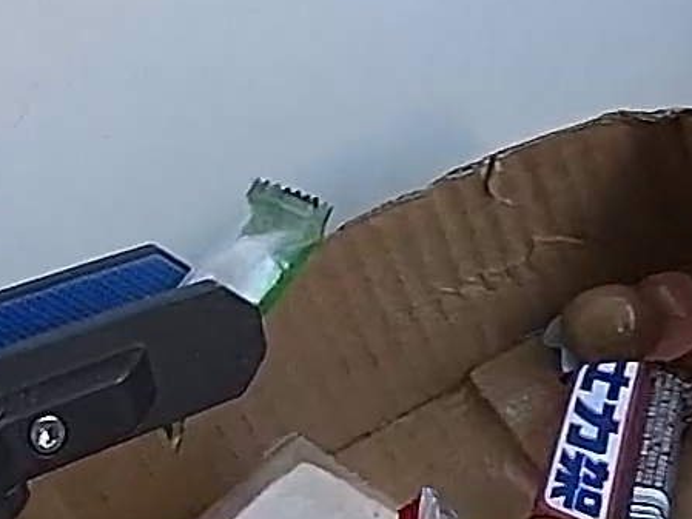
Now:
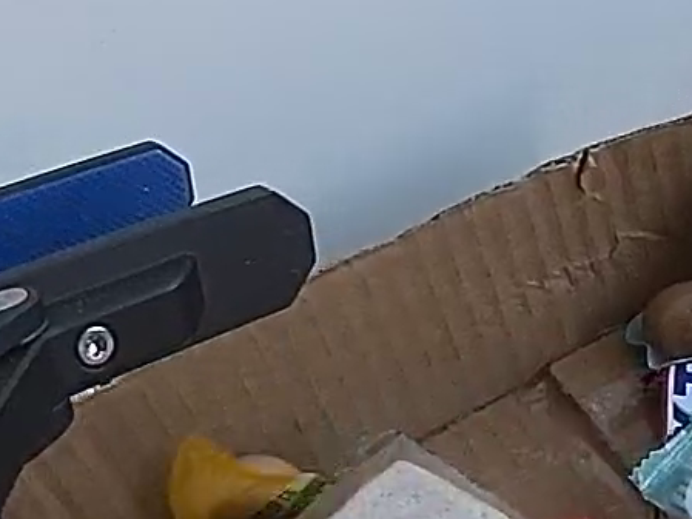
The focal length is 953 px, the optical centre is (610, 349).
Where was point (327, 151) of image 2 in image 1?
[257, 169]
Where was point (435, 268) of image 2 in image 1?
[346, 277]
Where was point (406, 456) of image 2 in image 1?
[305, 458]
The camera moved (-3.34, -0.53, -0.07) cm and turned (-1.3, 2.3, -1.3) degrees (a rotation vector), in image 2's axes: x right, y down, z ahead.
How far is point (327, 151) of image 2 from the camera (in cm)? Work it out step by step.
In image 1: (257, 169)
Lens distortion: too large to triangulate
Estimated depth ≈ 26.6 cm
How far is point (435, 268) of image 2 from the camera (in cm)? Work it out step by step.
In image 1: (346, 277)
Lens distortion: too large to triangulate
Estimated depth ≈ 24.0 cm
